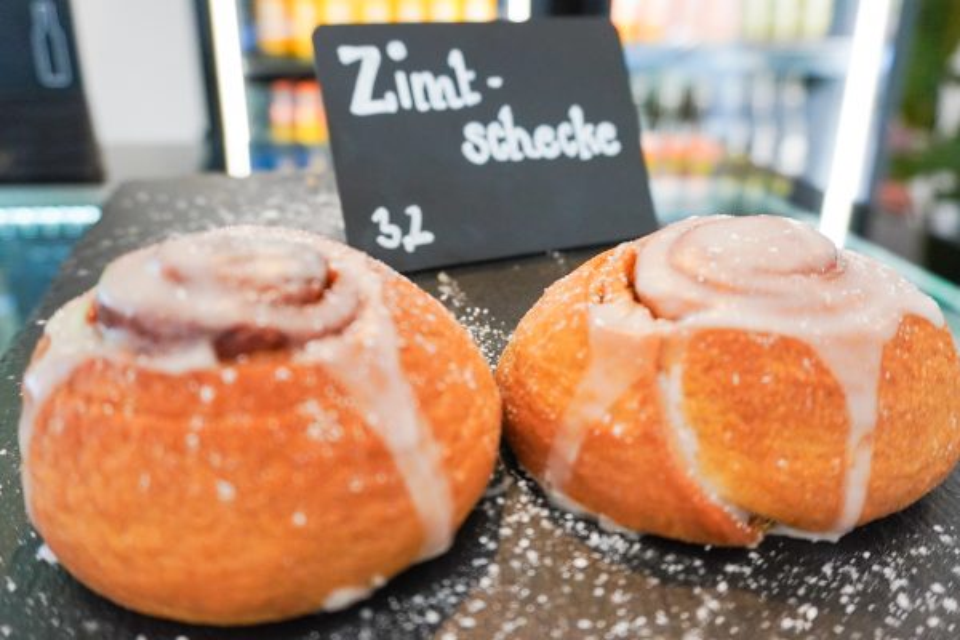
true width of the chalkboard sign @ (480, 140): 10.3 centimetres
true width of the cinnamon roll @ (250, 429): 10.4 centimetres
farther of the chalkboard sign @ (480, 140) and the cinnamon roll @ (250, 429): The chalkboard sign
